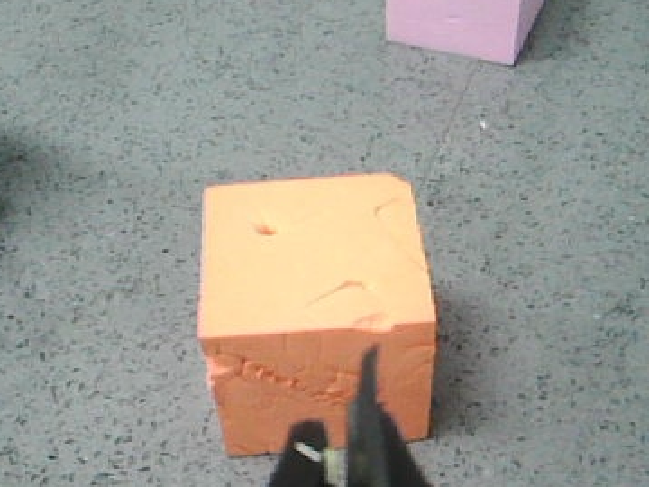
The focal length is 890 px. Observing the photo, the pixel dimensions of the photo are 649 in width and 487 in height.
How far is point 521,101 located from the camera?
1.277ft

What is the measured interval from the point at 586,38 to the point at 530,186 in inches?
4.32

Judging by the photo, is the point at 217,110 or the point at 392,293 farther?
the point at 217,110

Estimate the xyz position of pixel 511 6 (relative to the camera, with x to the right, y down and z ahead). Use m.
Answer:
(0.081, -0.103, 0.386)

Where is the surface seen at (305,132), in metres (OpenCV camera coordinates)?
(-0.008, -0.048, 0.380)

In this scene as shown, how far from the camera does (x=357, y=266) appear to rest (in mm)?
245

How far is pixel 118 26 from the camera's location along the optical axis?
0.443 m

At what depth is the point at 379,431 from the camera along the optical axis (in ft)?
0.340

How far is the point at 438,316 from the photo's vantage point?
30.8 centimetres

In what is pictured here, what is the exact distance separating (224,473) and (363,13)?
0.258 metres

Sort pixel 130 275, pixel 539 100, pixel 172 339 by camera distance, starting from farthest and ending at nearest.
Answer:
pixel 539 100 > pixel 130 275 > pixel 172 339

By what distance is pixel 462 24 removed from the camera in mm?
402

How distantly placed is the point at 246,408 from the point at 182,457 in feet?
0.113

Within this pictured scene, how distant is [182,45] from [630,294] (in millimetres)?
240

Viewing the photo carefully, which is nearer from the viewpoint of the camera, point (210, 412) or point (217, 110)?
point (210, 412)

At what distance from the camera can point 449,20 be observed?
1.323 feet

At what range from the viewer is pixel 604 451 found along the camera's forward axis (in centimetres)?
27.0

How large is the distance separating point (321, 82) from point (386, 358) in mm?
194

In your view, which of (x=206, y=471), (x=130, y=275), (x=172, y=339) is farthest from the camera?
(x=130, y=275)

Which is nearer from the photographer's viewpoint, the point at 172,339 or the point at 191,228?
the point at 172,339

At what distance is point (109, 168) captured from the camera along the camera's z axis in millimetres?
368

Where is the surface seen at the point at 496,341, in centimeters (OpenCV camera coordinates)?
(5.8, 3.3, 29.9)

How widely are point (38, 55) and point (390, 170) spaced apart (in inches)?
7.35
